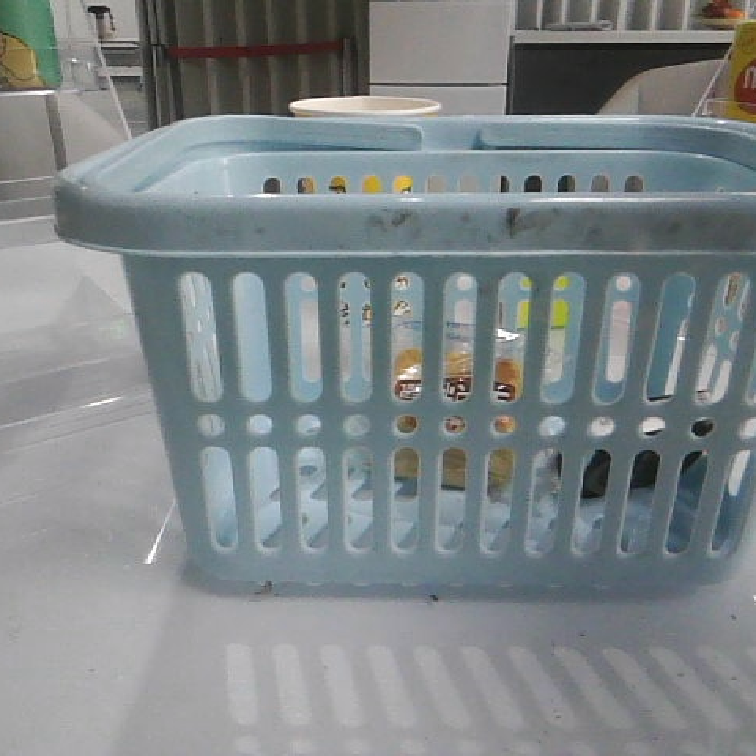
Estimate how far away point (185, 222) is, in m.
0.247
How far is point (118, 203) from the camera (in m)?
0.249
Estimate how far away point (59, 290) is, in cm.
74.6
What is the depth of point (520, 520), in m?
0.322
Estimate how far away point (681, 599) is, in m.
0.344
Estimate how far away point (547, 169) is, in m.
0.449
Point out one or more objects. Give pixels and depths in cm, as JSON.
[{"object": "grey armchair", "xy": [678, 87], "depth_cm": 162.8}, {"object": "clear acrylic display shelf", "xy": [14, 323], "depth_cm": 66.4}, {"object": "yellow popcorn paper cup", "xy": [359, 106], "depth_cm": 68.0}, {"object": "clear acrylic right shelf", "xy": [715, 104], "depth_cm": 66.6}]
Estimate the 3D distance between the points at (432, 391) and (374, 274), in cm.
5.1
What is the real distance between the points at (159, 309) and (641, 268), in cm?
17.4
